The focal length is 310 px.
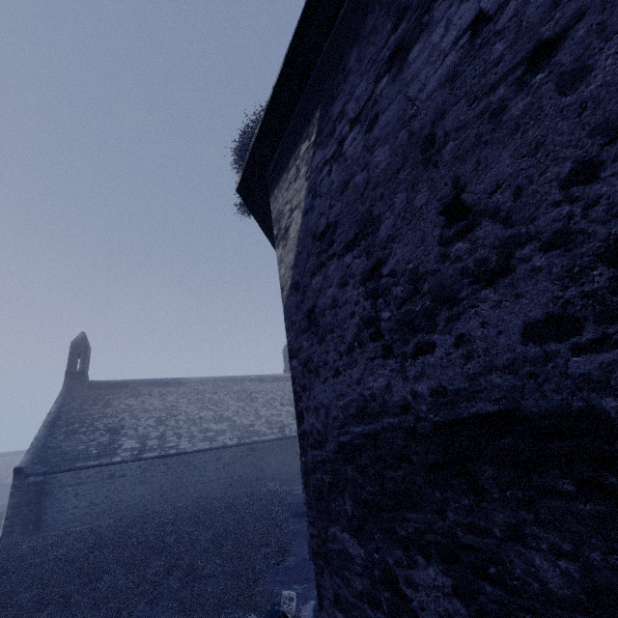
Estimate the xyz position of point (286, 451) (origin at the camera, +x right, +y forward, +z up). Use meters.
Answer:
(-1.68, 22.89, -10.55)

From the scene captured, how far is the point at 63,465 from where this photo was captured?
56.1 feet

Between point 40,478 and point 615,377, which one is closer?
point 615,377

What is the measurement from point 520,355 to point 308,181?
3.61m

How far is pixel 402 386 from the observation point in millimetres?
2639

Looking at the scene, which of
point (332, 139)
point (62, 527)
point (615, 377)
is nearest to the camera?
point (615, 377)

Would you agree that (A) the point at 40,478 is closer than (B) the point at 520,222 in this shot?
No

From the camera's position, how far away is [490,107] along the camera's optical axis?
82.7 inches

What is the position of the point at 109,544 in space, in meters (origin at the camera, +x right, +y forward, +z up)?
(-6.06, 9.39, -7.15)

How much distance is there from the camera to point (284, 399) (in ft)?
92.0

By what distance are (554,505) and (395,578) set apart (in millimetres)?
1622

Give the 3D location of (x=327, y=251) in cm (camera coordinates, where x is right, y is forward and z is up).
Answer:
(24, 387, 72)

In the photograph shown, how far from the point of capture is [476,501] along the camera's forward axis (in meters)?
2.04

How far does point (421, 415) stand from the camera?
8.04 ft

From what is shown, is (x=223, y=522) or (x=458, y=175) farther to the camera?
(x=223, y=522)

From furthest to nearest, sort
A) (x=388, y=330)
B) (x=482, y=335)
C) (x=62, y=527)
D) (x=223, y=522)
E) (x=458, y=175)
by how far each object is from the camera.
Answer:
(x=62, y=527)
(x=223, y=522)
(x=388, y=330)
(x=458, y=175)
(x=482, y=335)

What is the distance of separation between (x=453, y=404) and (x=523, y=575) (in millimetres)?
980

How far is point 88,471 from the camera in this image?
17.5 metres

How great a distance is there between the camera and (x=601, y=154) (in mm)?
1586

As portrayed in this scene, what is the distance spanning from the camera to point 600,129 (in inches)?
62.7

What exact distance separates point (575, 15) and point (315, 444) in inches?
164

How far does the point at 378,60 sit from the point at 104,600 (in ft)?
31.3

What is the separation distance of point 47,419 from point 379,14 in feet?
85.3
